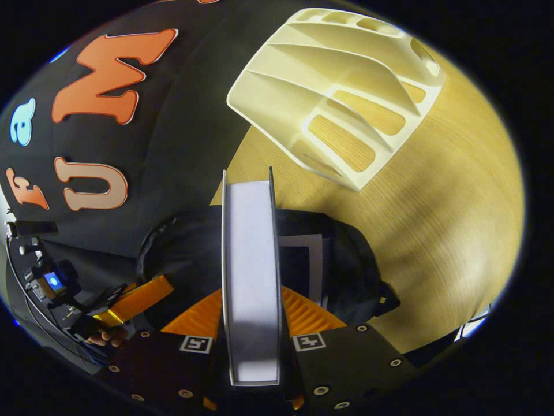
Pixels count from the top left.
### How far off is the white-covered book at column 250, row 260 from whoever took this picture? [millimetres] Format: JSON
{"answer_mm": 109}

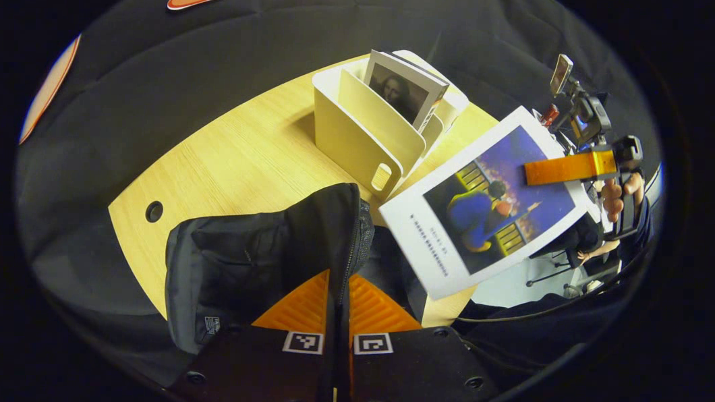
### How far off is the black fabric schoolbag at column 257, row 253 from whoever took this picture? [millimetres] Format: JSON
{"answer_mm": 317}

